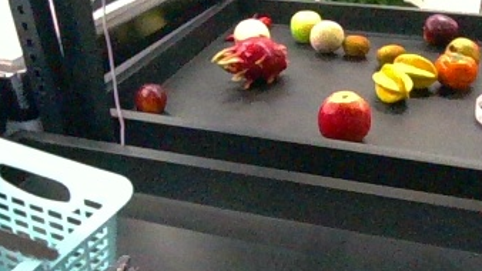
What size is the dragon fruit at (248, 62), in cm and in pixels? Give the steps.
Physical size ≈ 14.2 cm
Edge pixels: (223, 68), (286, 55)
Apparent size = sqrt((286 - 223)^2 + (68 - 55)^2) = 64 px
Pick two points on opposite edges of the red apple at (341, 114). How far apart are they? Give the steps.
Physical size ≈ 8.7 cm
Edge pixels: (320, 112), (369, 118)
Apparent size = sqrt((369 - 320)^2 + (118 - 112)^2) = 49 px
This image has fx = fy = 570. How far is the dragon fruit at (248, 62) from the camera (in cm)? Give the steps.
Depth = focal length * physical size / apparent size = 570 * 14.2 / 64 = 126.5 cm
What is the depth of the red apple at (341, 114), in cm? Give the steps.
Depth = focal length * physical size / apparent size = 570 * 8.7 / 49 = 101.2 cm
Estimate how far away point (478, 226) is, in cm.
74.2
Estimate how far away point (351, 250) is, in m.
0.77
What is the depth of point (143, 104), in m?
1.09
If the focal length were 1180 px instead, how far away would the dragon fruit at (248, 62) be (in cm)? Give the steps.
Depth = focal length * physical size / apparent size = 1180 * 14.2 / 64 = 261.8 cm
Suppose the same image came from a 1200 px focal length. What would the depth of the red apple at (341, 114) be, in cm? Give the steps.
Depth = focal length * physical size / apparent size = 1200 * 8.7 / 49 = 213.1 cm
